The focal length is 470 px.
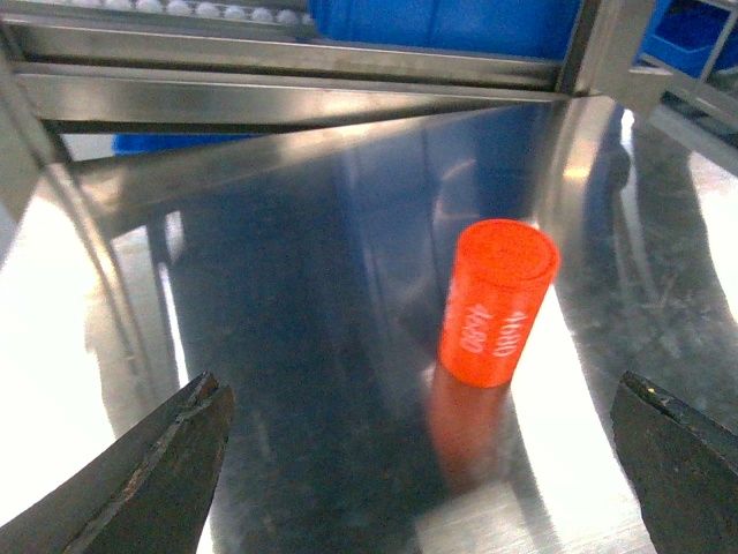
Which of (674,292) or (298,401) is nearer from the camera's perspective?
(298,401)

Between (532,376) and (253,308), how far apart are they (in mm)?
180

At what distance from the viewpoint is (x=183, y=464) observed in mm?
79

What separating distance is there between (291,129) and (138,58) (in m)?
0.16

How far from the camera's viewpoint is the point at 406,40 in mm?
552

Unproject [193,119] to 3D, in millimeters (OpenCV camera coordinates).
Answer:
(-188, -169, 465)

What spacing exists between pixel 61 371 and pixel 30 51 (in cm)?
32.8

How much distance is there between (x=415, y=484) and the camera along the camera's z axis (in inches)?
8.66

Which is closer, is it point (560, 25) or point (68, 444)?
point (68, 444)

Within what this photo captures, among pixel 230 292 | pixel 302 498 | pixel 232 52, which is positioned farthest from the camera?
pixel 232 52

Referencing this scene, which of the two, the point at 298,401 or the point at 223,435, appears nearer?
the point at 223,435

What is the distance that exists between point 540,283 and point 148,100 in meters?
0.42

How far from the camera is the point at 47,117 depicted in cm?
42.0

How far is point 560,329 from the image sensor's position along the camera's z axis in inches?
11.84

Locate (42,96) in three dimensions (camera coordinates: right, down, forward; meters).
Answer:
(-0.300, -0.170, 0.408)

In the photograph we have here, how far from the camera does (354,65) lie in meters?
0.50

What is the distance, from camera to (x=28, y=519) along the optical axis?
63mm

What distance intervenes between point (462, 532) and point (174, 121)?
447mm

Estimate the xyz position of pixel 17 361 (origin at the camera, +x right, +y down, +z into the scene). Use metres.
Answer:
(-0.211, 0.044, 0.268)

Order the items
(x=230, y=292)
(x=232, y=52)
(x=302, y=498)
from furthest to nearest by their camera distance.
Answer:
(x=232, y=52) → (x=230, y=292) → (x=302, y=498)

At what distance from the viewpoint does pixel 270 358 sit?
274 millimetres

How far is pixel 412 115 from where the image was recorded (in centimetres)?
53.9
